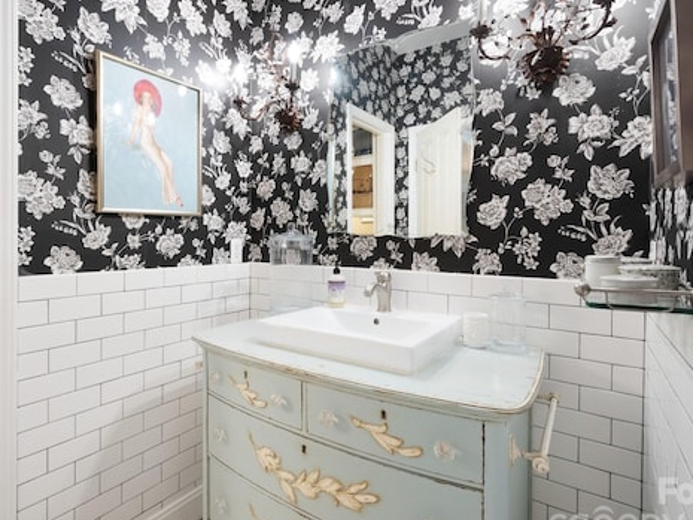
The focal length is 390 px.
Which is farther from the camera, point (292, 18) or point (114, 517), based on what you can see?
point (292, 18)

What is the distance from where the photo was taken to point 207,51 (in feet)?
6.43

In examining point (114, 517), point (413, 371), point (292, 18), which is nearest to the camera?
point (413, 371)

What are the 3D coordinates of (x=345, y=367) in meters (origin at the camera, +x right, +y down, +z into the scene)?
(-0.01, 0.33, 1.19)

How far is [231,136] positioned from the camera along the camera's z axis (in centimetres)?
212

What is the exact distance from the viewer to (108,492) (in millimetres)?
1620

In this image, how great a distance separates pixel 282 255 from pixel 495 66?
4.45 feet

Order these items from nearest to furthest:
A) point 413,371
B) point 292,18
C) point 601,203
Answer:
point 413,371
point 601,203
point 292,18

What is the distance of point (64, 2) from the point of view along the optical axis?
1.41 m

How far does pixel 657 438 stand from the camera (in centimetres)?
108

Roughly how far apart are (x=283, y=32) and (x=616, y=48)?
158cm

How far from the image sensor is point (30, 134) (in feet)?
4.41

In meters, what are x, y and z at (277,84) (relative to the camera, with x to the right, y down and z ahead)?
(-0.37, -0.96, 2.05)

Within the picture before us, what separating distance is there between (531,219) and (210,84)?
1.70m

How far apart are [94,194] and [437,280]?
1473 millimetres

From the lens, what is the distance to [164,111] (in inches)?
69.1

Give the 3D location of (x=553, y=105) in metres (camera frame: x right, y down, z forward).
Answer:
(0.76, -0.57, 1.41)

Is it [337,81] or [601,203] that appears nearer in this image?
[601,203]

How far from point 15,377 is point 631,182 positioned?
2.22 metres

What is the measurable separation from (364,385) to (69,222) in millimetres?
1297

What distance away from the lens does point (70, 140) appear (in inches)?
57.3

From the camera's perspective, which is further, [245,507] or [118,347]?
[118,347]

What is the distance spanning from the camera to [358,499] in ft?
3.62
